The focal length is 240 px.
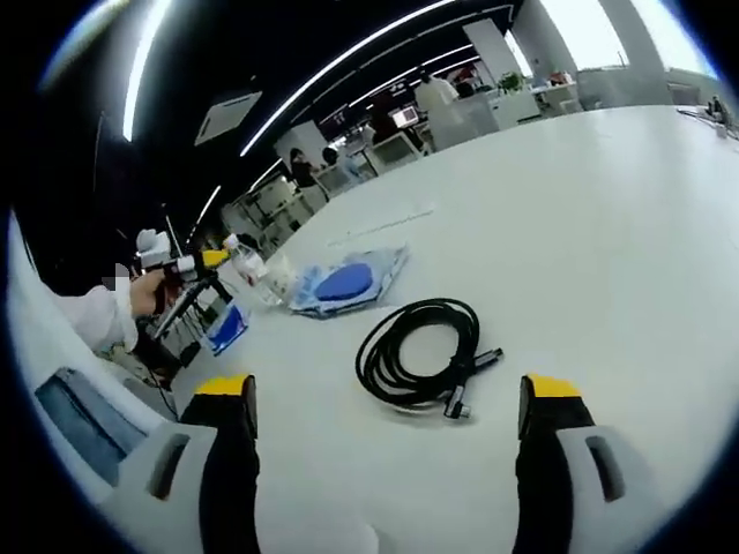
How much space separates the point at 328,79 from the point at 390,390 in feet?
19.048

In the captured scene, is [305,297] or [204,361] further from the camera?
[204,361]

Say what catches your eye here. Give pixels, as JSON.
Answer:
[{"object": "coiled black cable", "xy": [417, 352]}]

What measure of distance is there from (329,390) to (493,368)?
0.162 meters

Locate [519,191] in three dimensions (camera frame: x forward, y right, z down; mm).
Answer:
(340, 225, -130)

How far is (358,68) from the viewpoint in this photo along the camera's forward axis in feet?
13.668

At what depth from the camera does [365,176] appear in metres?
3.257

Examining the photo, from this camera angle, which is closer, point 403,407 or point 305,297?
point 403,407

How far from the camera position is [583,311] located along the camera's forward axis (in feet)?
0.475

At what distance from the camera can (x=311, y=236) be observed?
2.682ft

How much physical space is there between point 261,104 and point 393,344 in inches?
182.55

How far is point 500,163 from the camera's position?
1.564ft

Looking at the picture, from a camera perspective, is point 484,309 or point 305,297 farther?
point 305,297

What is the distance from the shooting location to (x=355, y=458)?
151 millimetres

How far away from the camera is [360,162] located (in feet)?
10.848

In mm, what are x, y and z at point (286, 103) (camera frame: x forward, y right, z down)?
(3493, -1762, -3093)

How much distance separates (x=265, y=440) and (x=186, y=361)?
595 millimetres

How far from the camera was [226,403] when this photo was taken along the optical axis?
0.066 m
